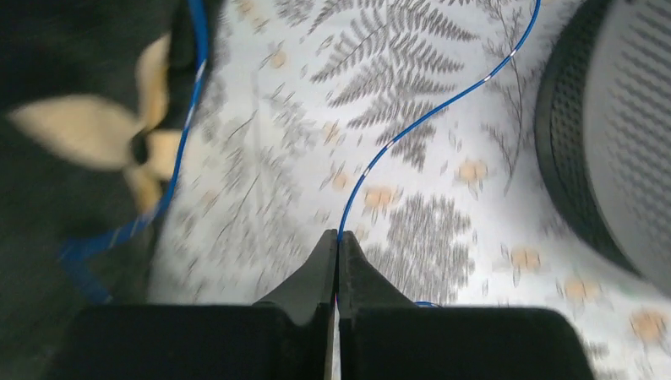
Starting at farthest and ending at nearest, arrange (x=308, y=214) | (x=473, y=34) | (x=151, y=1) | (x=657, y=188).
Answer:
(x=308, y=214) > (x=473, y=34) > (x=151, y=1) > (x=657, y=188)

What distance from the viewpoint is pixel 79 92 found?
164 millimetres

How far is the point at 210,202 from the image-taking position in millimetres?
262

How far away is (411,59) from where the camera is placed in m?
0.217

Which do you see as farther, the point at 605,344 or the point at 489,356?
the point at 605,344

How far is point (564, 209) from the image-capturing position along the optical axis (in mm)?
200

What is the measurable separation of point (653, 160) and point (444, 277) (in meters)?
0.127

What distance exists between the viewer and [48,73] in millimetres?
151

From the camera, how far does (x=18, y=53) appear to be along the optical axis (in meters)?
0.141

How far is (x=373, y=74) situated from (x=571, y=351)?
211 mm

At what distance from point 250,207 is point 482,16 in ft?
0.620

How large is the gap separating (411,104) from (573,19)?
0.310 ft

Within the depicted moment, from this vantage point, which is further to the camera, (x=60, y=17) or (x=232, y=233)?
(x=232, y=233)

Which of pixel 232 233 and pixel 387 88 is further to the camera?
pixel 232 233

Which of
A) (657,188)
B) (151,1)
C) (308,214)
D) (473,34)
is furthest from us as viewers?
(308,214)

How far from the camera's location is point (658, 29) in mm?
132

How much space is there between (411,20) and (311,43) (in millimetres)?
63

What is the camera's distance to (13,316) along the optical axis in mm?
163

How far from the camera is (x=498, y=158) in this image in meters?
0.213

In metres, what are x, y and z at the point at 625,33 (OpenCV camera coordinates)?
(0.111, -0.060, 0.135)

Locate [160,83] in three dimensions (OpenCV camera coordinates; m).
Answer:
(-0.107, -0.066, 0.225)

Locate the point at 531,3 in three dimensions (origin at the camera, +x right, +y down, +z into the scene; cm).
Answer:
(11.0, -10.4, 19.8)
